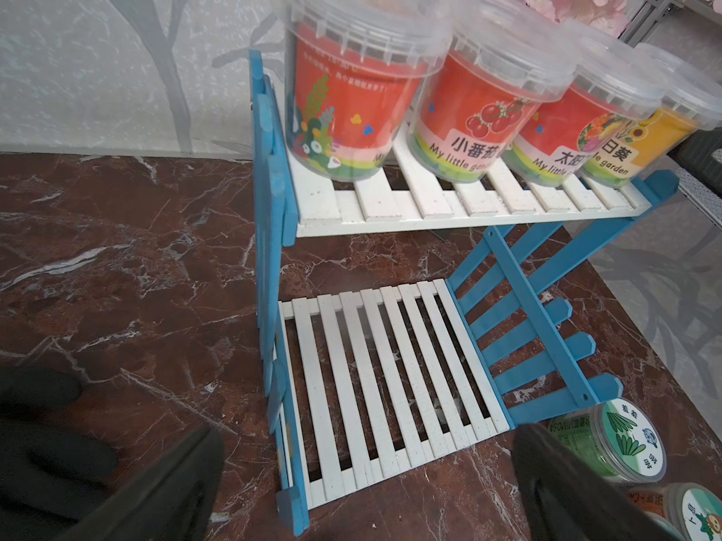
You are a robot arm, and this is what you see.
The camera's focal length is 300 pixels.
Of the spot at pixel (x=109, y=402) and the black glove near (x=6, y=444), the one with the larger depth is the spot at pixel (x=109, y=402).
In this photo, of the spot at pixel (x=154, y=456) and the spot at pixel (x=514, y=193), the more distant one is the spot at pixel (x=154, y=456).
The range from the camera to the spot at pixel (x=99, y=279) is 370 mm.
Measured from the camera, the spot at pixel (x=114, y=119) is 467 mm away.
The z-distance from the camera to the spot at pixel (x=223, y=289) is 402 mm.
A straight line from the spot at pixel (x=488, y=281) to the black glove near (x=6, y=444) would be 496 mm long.
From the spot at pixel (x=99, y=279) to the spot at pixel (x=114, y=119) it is 252 mm.
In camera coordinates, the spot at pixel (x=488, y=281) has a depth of 398 mm.
